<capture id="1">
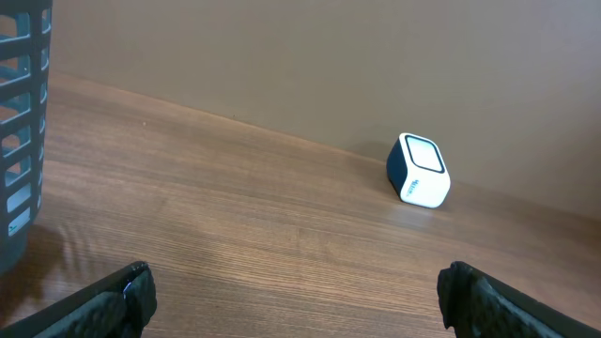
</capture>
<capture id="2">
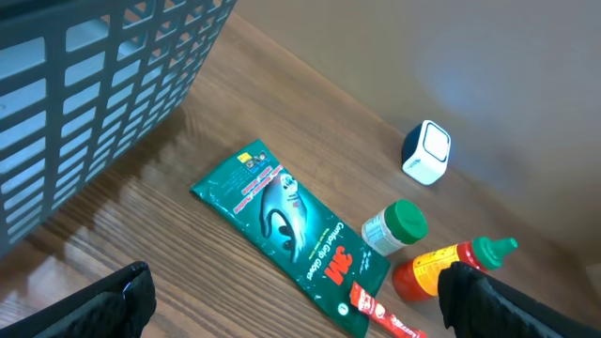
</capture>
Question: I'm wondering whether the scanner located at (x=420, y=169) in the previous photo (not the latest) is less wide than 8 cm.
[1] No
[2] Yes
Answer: 1

